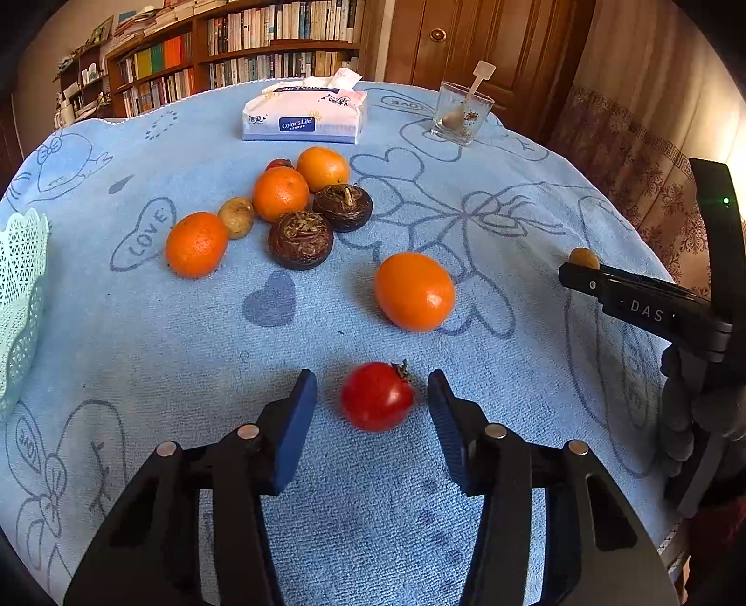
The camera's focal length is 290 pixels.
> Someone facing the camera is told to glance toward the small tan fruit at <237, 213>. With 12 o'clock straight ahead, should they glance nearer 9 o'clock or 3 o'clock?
3 o'clock.
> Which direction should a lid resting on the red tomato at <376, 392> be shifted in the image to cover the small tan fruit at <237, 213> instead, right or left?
Left.
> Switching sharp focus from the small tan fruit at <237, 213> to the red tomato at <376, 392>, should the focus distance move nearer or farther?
Nearer.
